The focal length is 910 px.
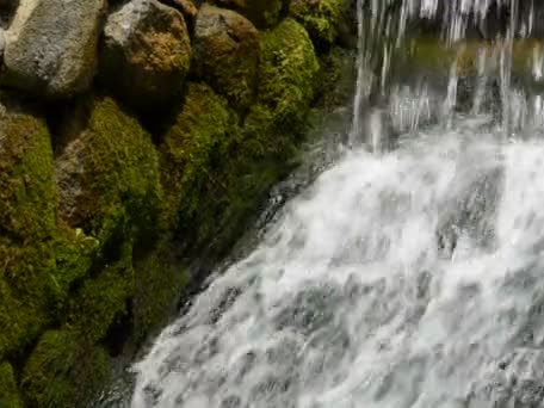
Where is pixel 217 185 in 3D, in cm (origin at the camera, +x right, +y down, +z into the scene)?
(-33, -11, 550)

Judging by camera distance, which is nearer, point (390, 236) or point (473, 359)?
point (473, 359)

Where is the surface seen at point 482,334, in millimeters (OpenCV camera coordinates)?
(997, 619, 4296)

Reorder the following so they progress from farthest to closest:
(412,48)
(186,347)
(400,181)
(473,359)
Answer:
(412,48) > (400,181) > (186,347) > (473,359)

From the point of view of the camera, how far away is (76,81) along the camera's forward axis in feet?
14.9

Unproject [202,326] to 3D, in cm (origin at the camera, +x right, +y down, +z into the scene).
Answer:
(-38, 67, 502)

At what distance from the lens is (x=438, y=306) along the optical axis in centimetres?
461

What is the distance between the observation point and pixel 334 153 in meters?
6.26

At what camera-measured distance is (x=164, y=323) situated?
16.8 ft

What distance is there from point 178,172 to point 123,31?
873mm

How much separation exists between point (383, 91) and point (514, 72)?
0.97 m

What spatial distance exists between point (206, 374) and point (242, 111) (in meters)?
1.83

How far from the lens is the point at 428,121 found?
6.47 meters

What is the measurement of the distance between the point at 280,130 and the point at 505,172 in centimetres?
148

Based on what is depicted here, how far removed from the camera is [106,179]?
4.66 metres

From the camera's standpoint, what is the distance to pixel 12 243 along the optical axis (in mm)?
4197

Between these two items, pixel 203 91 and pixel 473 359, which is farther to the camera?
pixel 203 91

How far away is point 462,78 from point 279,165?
1.67 meters

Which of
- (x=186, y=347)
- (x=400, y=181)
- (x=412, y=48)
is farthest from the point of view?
(x=412, y=48)

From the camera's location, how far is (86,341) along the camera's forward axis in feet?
15.1

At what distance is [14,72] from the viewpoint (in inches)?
168

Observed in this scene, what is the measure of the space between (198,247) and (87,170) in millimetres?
1045

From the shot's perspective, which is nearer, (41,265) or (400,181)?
(41,265)
